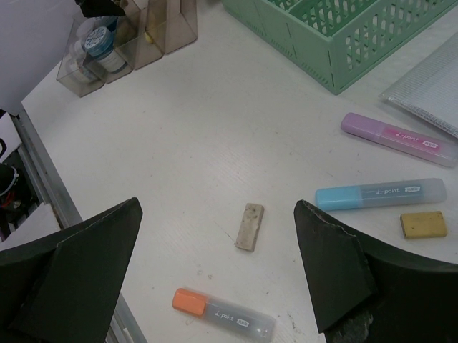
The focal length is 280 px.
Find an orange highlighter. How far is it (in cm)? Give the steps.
Pixel: (222, 312)
Edges: (173, 298), (273, 332)
Span in the image = √((273 - 173)² + (332 - 298)²) = 106 px
True span ≈ 11.6 cm
Distance = focal length · true span / span in the image = 280 · 11.6 / 106 = 30.6 cm
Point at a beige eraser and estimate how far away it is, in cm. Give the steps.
Pixel: (249, 226)
Edges: (243, 249), (255, 203)
Span in the image = √((255 - 243)² + (249 - 203)²) = 48 px
True span ≈ 5.5 cm
Distance = focal length · true span / span in the image = 280 · 5.5 / 48 = 32.1 cm
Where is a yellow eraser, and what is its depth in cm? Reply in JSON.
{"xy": [423, 224], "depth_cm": 25.4}
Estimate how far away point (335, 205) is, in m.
0.290
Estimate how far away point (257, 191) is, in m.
0.352
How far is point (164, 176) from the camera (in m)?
0.427
